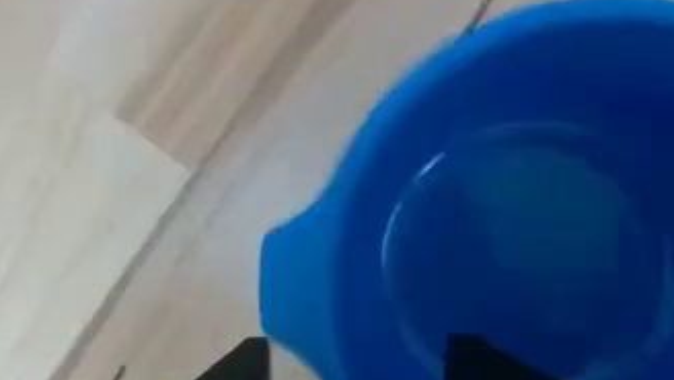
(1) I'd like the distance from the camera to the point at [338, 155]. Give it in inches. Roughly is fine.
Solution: It's roughly 6in from the lens.
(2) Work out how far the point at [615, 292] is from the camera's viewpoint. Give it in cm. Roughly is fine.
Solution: Its depth is about 14cm.
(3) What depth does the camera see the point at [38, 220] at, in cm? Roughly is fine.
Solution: Looks like 15cm.
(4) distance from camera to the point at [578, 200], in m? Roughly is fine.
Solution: Estimated at 0.14m.
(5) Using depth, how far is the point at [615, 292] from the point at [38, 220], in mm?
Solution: Roughly 127mm in a straight line.
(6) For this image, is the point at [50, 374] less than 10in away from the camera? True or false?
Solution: True
